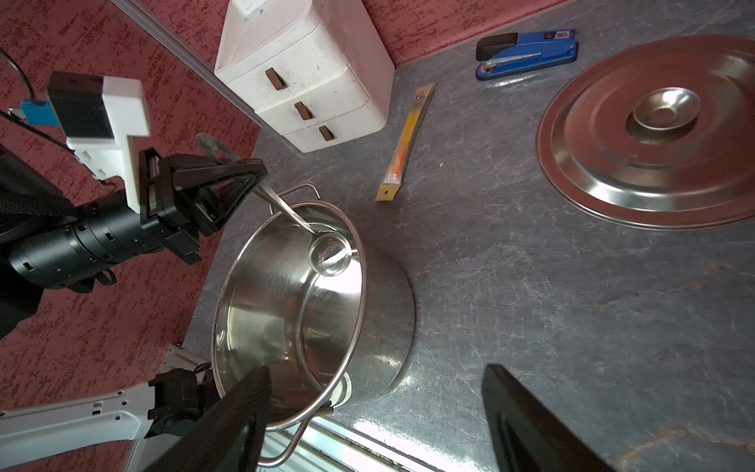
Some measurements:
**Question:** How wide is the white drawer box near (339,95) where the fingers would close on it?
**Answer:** 7.1 centimeters.

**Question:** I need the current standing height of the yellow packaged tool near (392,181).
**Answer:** 1.6 centimeters.

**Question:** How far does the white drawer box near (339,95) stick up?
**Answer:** 13.6 centimeters.

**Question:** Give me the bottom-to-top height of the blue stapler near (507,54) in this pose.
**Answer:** 5.5 centimeters.

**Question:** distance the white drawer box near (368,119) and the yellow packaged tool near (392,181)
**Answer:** 15.6 centimeters.

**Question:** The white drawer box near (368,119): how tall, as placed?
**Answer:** 6.2 centimeters.

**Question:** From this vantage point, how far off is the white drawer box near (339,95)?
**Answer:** 51.9 centimeters.

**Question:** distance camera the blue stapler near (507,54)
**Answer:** 44.8 centimeters.

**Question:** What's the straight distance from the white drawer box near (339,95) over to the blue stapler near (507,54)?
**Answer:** 30.4 centimeters.

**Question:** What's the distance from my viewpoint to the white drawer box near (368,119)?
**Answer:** 57.1 centimeters.

